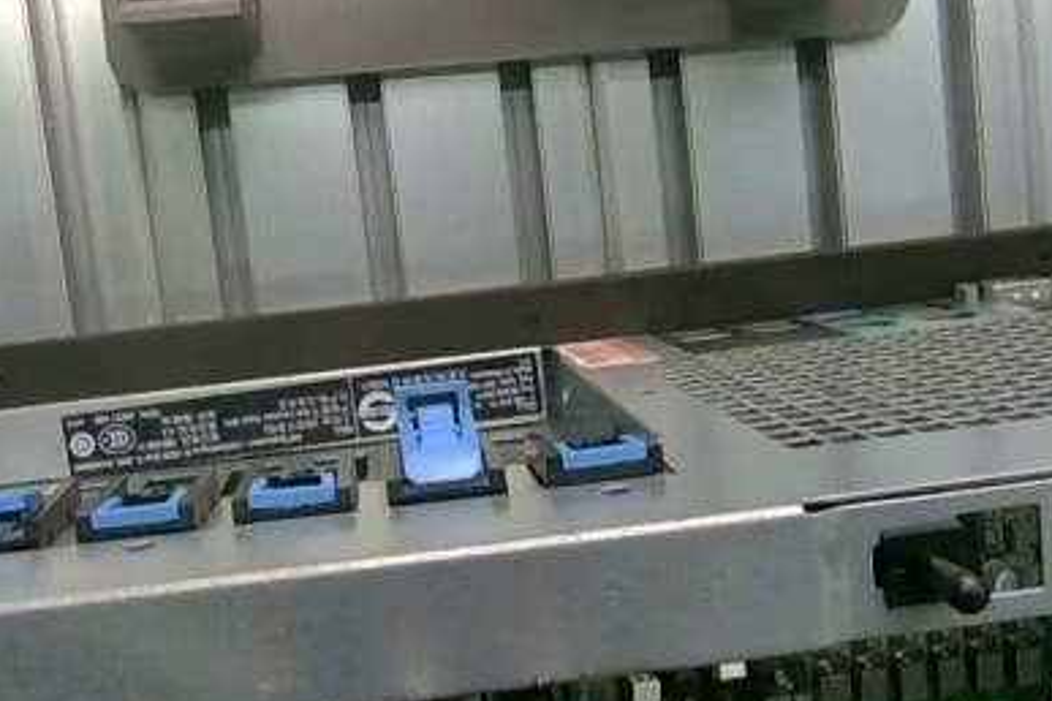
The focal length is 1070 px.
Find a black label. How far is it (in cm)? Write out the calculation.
Location: (313, 411)
Edge pixels: (66, 446), (538, 384)
Span in the image = √((538 - 66)² + (446 - 384)²) = 476 px
Actual span ≈ 11.9 cm
Depth = focal length · actual span / span in the image = 1070 · 11.9 / 476 = 26.8 cm
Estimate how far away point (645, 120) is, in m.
0.284
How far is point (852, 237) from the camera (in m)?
0.288
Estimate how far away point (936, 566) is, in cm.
11.8
